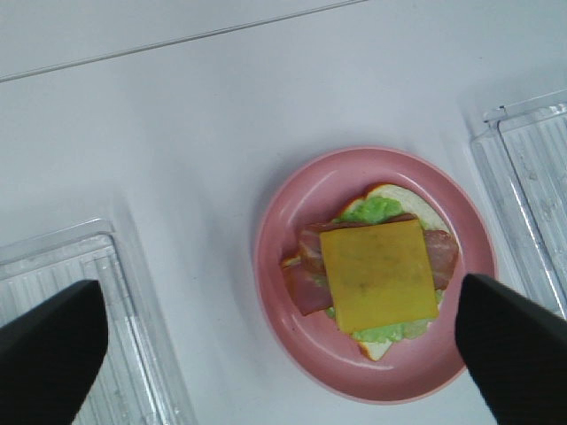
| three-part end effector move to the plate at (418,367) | right by 4.6 inches, then down by 7.6 inches, then forward by 7.5 inches |
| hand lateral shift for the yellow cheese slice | right by 3.1 inches |
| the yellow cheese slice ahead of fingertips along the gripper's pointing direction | 8.1 inches |
